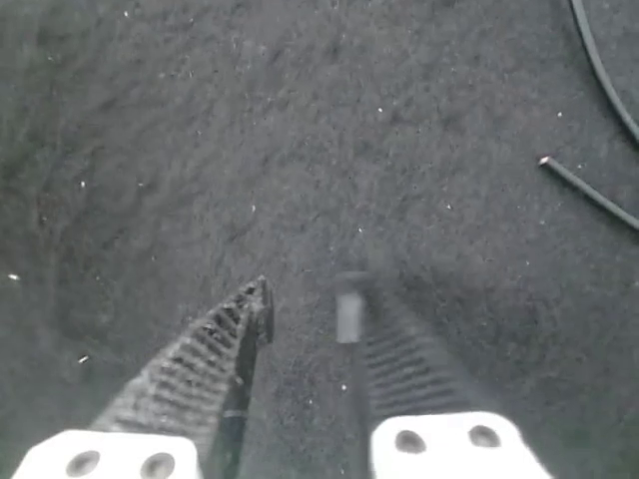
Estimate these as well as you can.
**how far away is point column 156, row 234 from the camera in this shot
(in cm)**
15.6 centimetres

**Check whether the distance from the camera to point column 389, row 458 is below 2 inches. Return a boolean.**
false

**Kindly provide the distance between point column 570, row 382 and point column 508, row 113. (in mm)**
89 millimetres

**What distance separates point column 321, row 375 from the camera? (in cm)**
15.0 centimetres

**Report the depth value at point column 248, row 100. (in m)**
0.156 metres

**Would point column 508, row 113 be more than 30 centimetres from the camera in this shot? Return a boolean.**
false

